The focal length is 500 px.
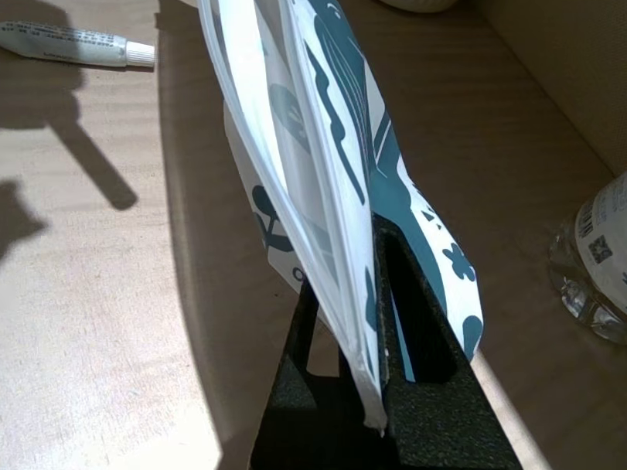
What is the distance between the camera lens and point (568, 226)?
0.737ft

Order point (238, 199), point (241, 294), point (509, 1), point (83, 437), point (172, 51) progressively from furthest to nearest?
point (509, 1), point (172, 51), point (238, 199), point (241, 294), point (83, 437)

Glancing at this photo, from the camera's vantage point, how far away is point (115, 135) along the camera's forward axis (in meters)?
0.207

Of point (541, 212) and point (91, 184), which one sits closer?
point (91, 184)

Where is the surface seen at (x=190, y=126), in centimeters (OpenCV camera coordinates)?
(-5.4, -4.8, 22.0)

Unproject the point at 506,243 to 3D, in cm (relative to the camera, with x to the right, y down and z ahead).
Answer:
(9.1, 0.4, 23.5)

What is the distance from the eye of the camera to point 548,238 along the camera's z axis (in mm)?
244

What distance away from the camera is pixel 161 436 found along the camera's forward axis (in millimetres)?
153

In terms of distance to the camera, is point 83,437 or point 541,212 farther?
point 541,212

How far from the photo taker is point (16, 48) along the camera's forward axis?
209mm

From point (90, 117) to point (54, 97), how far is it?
1.7 centimetres

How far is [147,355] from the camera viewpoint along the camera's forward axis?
6.51 inches

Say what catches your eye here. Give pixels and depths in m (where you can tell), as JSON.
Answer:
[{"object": "tube", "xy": [65, 43], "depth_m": 0.212}, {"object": "pouch", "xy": [325, 141]}]

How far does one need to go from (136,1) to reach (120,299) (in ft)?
0.529

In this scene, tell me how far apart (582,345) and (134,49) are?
237 mm

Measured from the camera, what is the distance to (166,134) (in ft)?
0.703

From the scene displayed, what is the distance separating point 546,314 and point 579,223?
0.042m

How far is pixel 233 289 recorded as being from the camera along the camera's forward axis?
0.608ft
